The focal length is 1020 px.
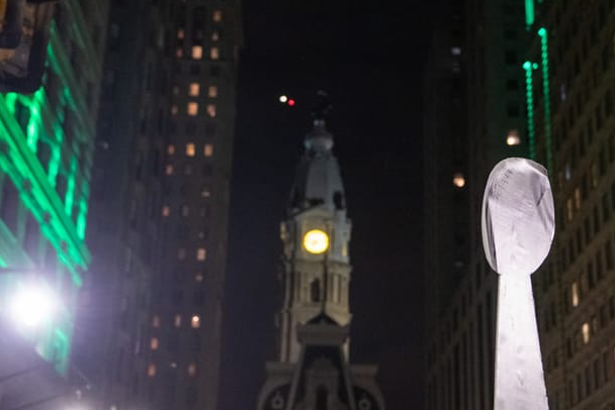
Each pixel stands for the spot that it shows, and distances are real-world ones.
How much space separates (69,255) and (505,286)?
5293 centimetres

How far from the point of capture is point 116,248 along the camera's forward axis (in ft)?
238

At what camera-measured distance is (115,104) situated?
76.5 metres

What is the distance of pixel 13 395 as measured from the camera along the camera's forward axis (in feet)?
144

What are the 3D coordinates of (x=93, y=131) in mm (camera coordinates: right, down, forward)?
(-12566, -4299, 60599)

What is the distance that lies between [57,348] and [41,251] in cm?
629

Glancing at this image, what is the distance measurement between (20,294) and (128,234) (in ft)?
106

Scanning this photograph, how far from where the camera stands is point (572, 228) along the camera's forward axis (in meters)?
71.6

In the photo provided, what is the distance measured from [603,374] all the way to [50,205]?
115 ft

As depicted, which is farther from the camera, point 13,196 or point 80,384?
point 80,384

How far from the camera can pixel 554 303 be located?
74934 mm

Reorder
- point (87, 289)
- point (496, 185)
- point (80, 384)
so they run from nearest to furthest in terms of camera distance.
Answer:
point (496, 185) < point (80, 384) < point (87, 289)

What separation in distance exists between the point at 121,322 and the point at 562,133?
35964mm

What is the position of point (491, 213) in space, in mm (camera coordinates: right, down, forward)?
(1016, 47, 5601)

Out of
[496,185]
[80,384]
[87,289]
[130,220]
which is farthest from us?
[130,220]

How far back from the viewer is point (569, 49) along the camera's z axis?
73.7m

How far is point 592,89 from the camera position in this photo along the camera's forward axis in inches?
2642

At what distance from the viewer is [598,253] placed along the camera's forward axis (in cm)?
6466

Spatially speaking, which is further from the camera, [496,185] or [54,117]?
[54,117]

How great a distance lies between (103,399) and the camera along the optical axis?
218 ft

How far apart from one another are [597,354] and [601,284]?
4.65 m

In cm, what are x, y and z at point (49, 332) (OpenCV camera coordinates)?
(-1306, 648, 5187)
